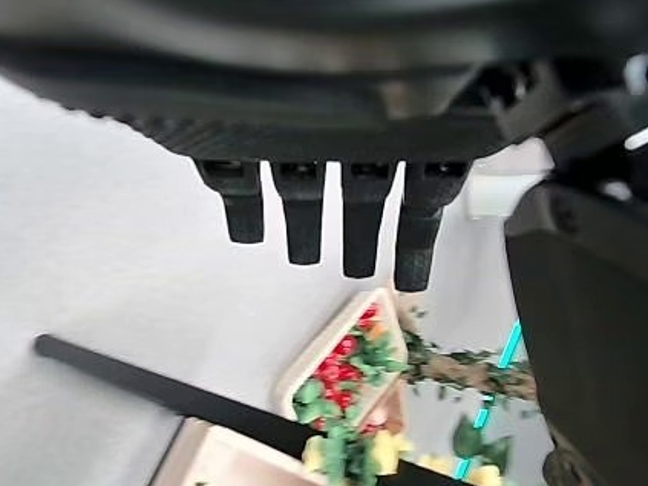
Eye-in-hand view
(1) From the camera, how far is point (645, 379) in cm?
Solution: 6.1 centimeters
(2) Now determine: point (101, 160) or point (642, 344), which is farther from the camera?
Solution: point (101, 160)
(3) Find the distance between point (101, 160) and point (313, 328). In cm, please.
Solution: 61.7 centimeters
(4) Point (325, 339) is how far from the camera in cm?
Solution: 104.7 centimeters
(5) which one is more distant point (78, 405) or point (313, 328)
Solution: point (313, 328)
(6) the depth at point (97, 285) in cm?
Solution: 65.6 centimeters
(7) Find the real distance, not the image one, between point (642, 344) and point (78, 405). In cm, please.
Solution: 73.1 centimeters
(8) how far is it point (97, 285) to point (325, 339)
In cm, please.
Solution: 53.3 centimeters
